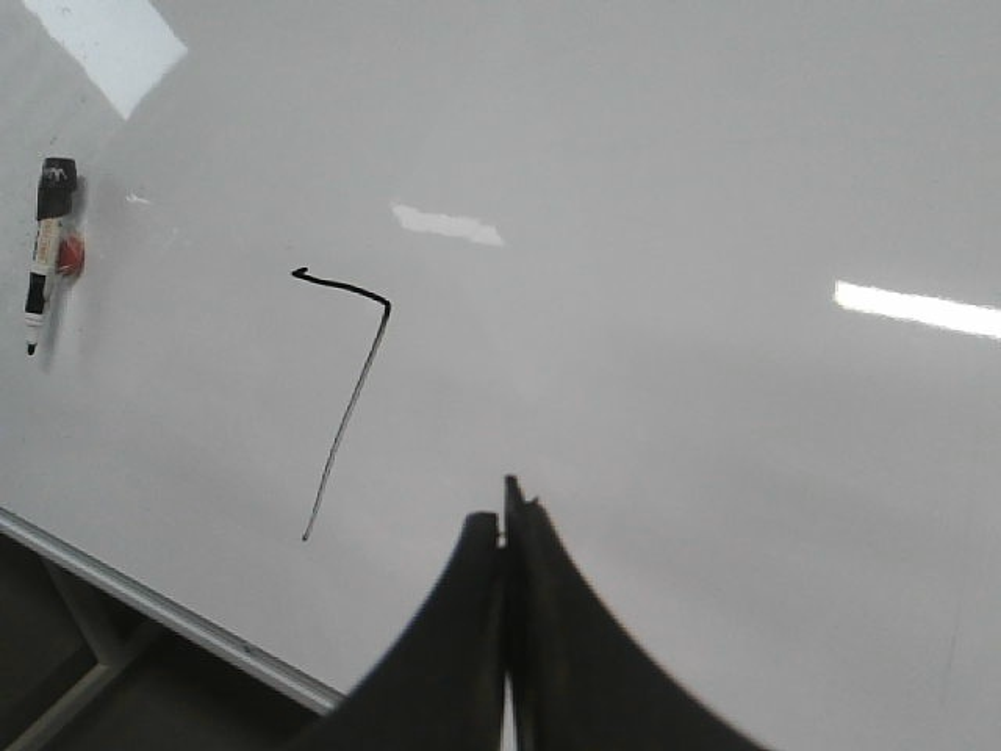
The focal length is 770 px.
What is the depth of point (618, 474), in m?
0.37
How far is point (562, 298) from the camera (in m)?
0.40
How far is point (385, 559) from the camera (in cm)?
44.3
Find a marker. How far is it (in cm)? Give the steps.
Pixel: (57, 183)
Edge pixels: (26, 321), (63, 158)
Apparent span = √((63 - 26)² + (321 - 158)²) = 167 px
Real span ≈ 12.2 cm
Depth = focal length · real span / apparent span = 770 · 12.2 / 167 = 56.3 cm
